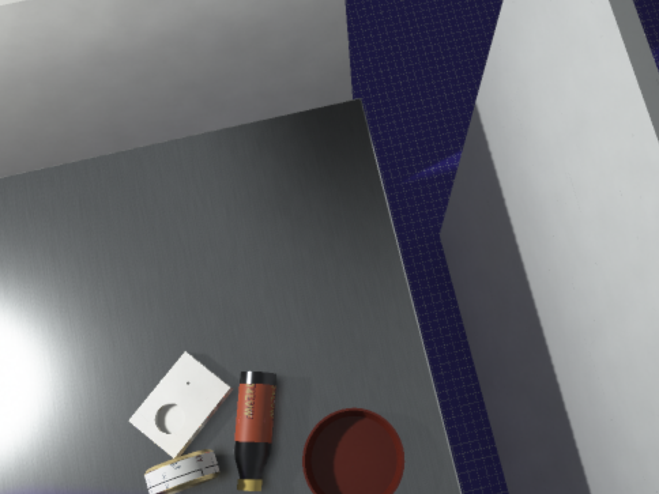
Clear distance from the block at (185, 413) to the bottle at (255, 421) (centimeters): 1.2
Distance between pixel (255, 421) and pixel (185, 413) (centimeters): 9.6
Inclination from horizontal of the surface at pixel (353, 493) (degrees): 0
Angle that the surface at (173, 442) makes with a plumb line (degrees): 89
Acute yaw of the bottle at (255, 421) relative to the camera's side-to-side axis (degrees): 87
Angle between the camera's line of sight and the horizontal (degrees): 75
